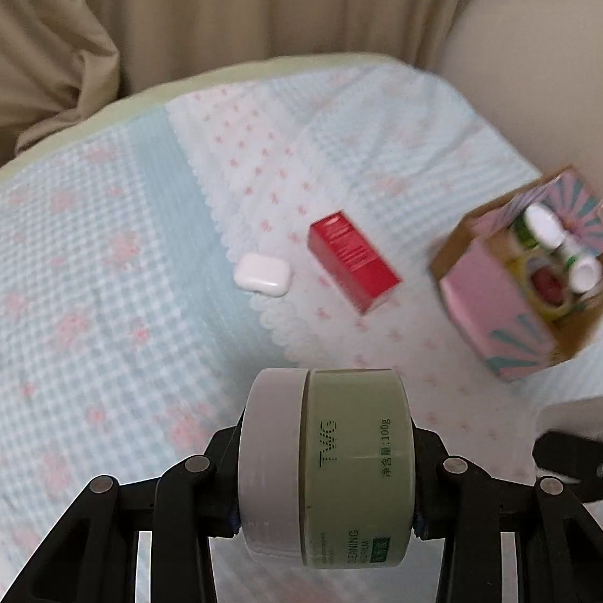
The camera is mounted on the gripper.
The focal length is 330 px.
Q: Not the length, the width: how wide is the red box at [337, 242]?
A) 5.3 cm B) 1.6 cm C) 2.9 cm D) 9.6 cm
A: A
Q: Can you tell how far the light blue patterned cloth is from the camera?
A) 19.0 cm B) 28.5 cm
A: B
